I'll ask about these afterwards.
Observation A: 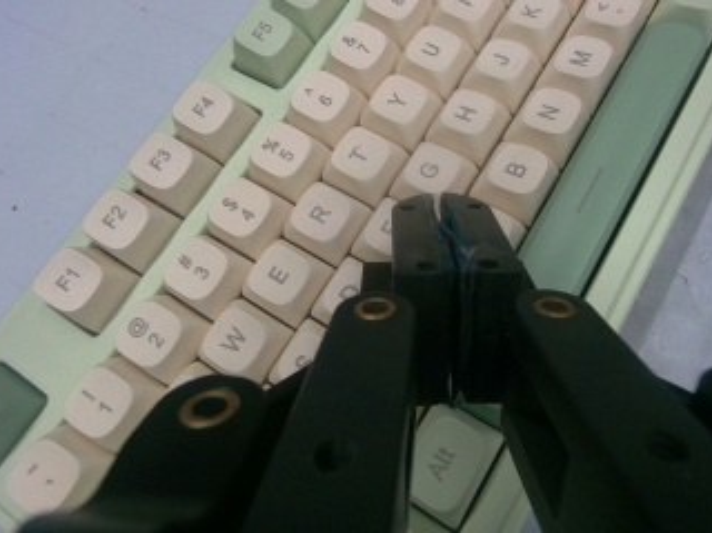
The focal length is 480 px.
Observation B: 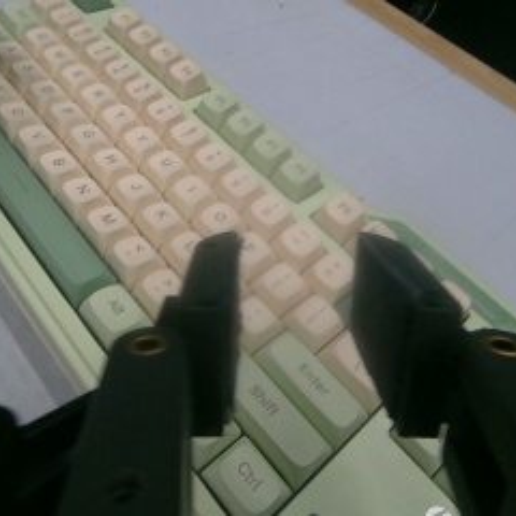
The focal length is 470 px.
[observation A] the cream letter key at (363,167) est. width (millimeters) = 16
